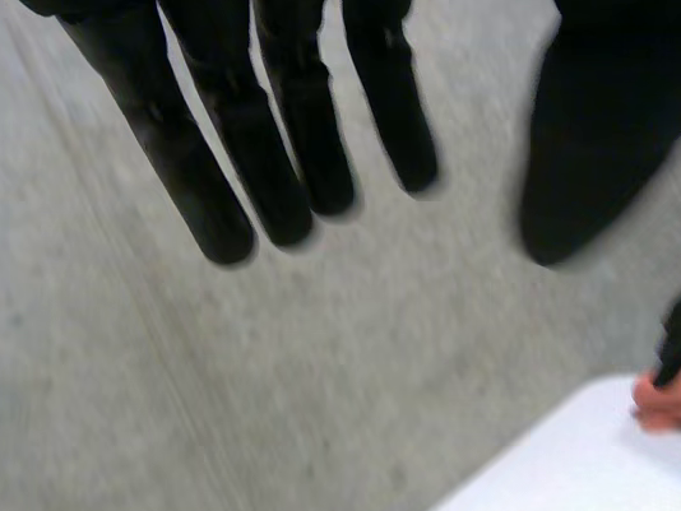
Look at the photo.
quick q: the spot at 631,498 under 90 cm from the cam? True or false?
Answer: True
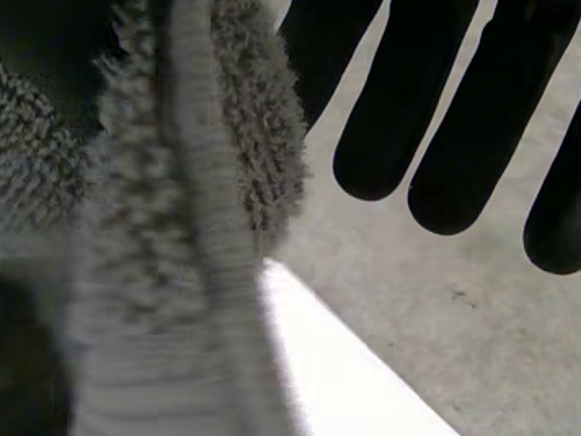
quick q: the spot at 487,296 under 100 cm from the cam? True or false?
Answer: True
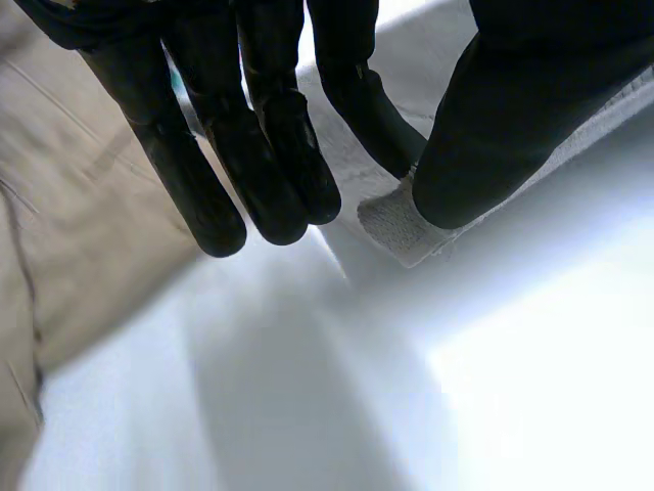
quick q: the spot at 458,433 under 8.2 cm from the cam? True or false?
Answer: False
